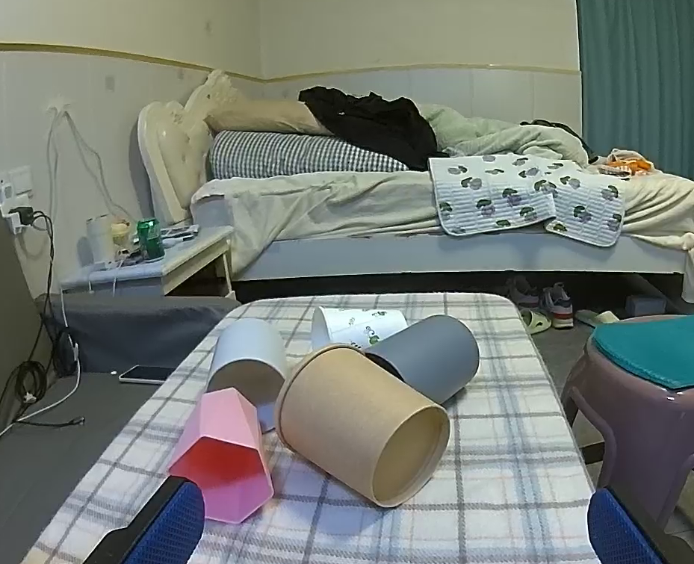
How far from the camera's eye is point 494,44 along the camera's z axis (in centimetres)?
262.7

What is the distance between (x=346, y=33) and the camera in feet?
8.981

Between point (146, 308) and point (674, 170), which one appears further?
point (674, 170)

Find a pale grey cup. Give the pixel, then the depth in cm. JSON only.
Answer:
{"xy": [246, 360], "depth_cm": 35.1}

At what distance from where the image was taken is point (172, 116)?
1674mm

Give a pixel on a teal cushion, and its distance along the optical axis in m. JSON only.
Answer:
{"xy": [683, 379], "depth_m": 0.437}

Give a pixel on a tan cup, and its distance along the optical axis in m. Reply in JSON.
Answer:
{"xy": [362, 426], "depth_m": 0.260}

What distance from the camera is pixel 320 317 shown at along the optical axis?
17.37 inches

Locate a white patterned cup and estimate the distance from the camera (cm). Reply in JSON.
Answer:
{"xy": [359, 326], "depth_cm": 42.5}

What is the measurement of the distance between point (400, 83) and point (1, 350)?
2675mm

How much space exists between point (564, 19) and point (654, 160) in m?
1.188

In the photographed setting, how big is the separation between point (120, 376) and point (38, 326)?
26.4 centimetres

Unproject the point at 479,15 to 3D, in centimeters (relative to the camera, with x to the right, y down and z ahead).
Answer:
(79.7, -178.9, 258.2)

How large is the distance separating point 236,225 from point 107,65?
2.615 feet

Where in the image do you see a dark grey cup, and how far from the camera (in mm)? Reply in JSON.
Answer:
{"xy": [425, 353], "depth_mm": 347}

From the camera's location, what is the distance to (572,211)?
1.418 m

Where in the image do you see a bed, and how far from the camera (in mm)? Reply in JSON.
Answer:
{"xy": [427, 213], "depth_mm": 1544}

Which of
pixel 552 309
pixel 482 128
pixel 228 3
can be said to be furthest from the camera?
pixel 228 3

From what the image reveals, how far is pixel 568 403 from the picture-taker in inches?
23.34

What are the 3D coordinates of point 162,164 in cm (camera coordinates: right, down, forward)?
(-68.9, -45.0, 158.9)

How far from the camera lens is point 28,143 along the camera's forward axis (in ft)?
3.403

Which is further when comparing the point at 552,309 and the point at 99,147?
the point at 552,309

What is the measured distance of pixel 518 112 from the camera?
273.3cm
